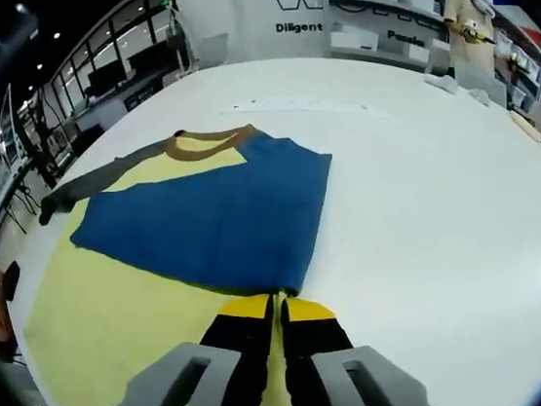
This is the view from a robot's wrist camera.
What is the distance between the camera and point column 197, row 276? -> 13.5 cm, roughly.
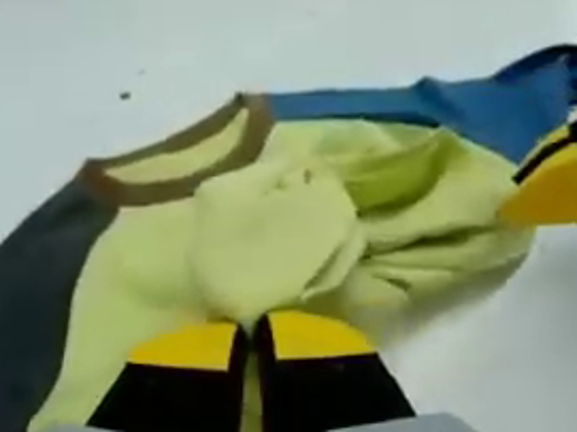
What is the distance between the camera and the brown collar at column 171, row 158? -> 27.6 cm, roughly.
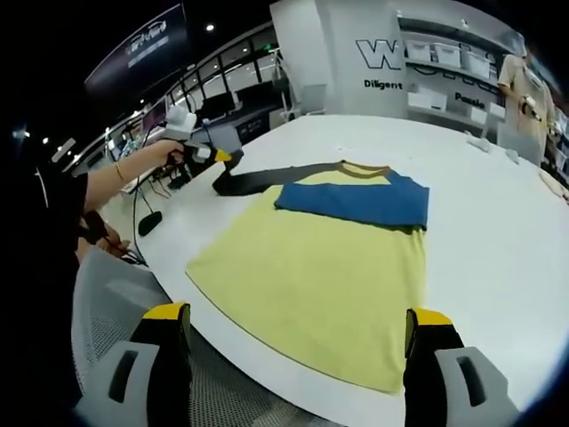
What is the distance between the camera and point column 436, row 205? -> 29.5 cm, roughly.
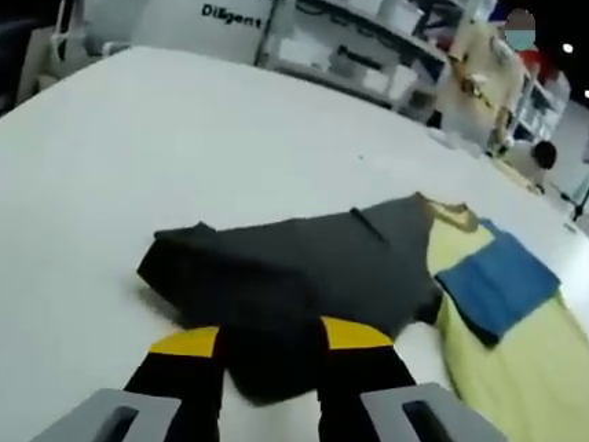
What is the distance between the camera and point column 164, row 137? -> 27.7 cm, roughly.
